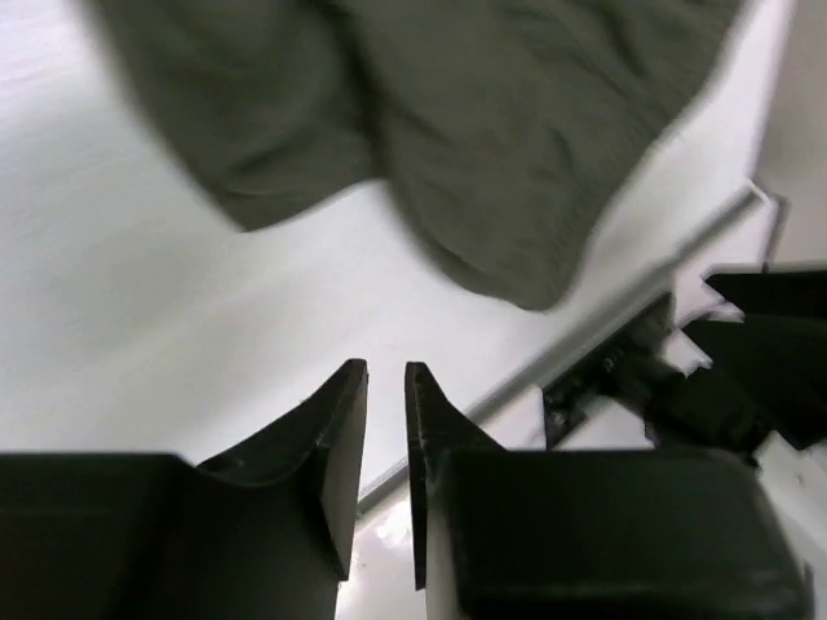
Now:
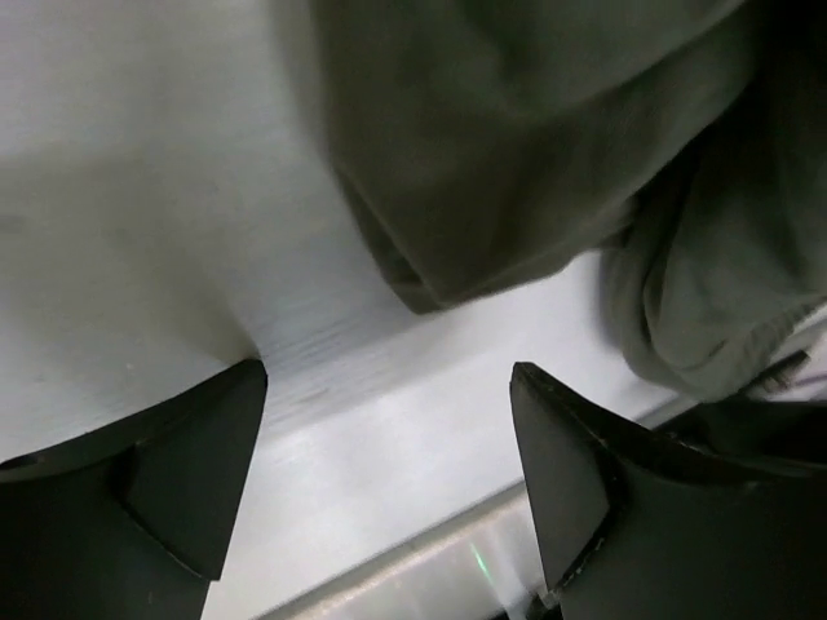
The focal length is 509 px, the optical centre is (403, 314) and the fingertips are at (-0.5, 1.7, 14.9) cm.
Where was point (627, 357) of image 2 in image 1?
[456, 279]
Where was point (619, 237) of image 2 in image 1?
[376, 167]
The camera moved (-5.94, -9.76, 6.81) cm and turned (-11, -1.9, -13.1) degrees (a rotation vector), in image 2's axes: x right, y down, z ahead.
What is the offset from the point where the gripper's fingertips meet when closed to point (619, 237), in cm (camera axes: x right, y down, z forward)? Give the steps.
Match in image 1: (376, 167)
Lens distortion: small
Corrected for the turn = (376, 167) rotated by (11, 1.9, 13.1) degrees = (440, 54)
Parallax in y = 54 − 237 = -183 px
Pixels from centre = 54 − 314 = -260 px
Depth = (focal length × move down − pixels from centre × move ahead) / parallax = (509 × (-9.76) − (-260) × 6.81) / (-183) = (-4967.84 − (-1770.6)) / (-183) = -3197.24 / (-183) = 17.5 cm
Right of the camera = (x − centre x) × depth / focal length = (619 − 403) × 17.5 / 509 = 7.4 cm
Down from the camera = (y − centre y) × depth / focal length = (237 − 314) × 17.5 / 509 = -2.6 cm
Offset = (right, down, depth) − fingertips = (7.4, -2.6, 17.5) − (-0.5, 1.7, 14.9) = (7.9, -4.3, 2.6) cm
Between the fingers? no
